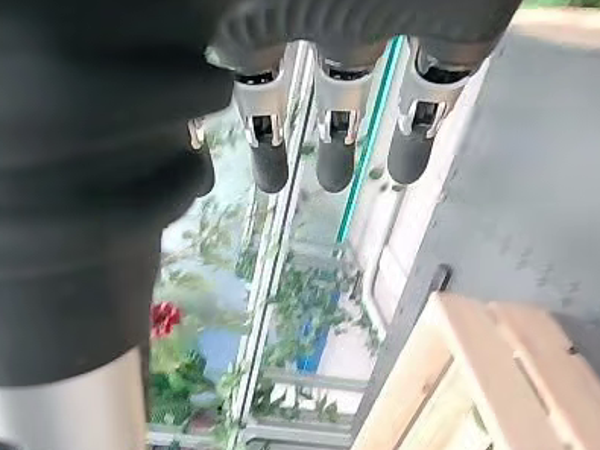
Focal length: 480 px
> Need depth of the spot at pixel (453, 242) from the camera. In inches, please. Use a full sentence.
Seen from the camera, the spot at pixel (453, 242) lies at a depth of 30.4 in.
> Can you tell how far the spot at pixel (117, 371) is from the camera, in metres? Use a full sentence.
The range from the camera to the spot at pixel (117, 371) is 0.072 m.
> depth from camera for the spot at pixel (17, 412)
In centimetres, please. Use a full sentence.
In this image, the depth of the spot at pixel (17, 412) is roughly 6.7 cm.
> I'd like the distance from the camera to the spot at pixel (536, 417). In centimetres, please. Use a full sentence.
The camera is separated from the spot at pixel (536, 417) by 38.6 cm.
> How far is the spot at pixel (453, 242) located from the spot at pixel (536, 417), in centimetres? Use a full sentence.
The actual distance between the spot at pixel (453, 242) and the spot at pixel (536, 417) is close to 41.0 cm.
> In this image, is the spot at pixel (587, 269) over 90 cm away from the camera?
no
